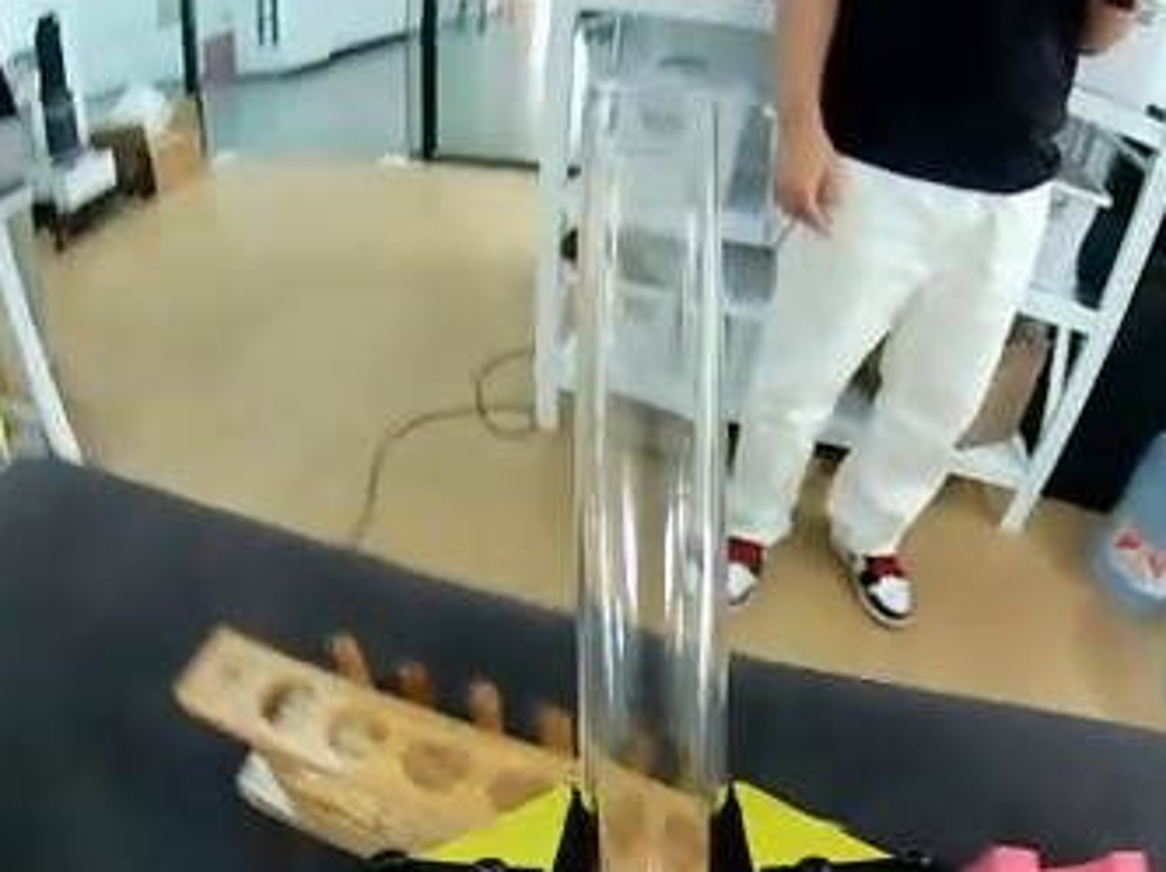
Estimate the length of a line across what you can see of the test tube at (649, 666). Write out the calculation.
Actual size ~ 2.0 cm
Edges: (581, 667), (724, 666)
Apparent size = sqrt((724 - 581)**2 + (667 - 666)**2) = 143 px
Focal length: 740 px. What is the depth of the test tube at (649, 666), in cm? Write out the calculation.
Depth = focal length * actual size / apparent size = 740 * 2.0 / 143 = 10.3 cm
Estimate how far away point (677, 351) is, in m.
0.105
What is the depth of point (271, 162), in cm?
305.6
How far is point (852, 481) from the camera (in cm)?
135.0
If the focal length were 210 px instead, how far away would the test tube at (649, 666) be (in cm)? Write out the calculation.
Depth = focal length * actual size / apparent size = 210 * 2.0 / 143 = 2.9 cm
